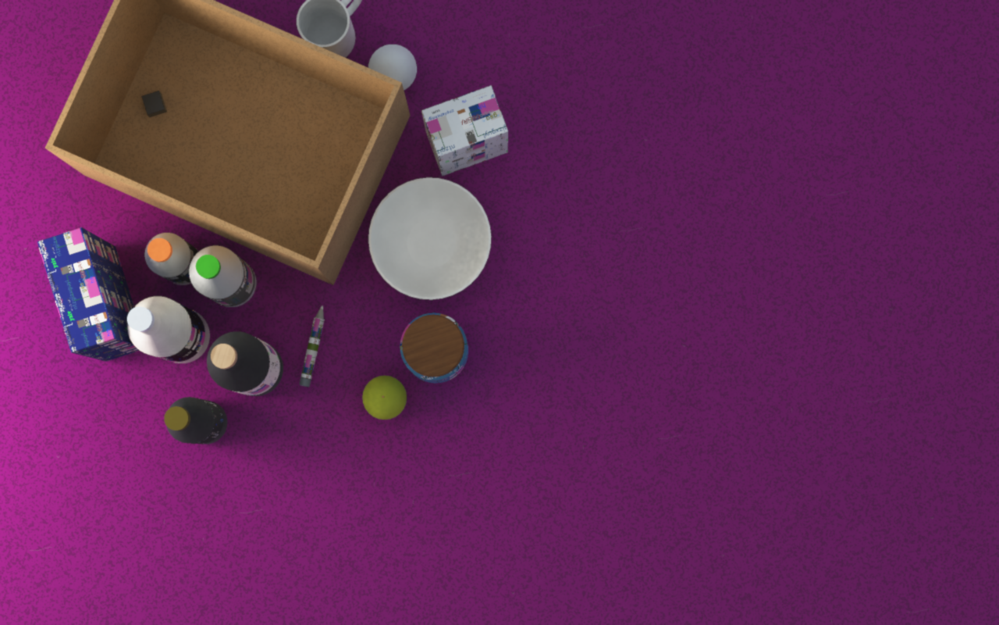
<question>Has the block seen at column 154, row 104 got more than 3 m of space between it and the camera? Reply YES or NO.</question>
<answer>NO</answer>
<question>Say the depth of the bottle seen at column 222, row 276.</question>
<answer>2.34 m</answer>
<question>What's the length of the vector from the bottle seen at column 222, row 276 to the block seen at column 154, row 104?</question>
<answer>0.32 m</answer>
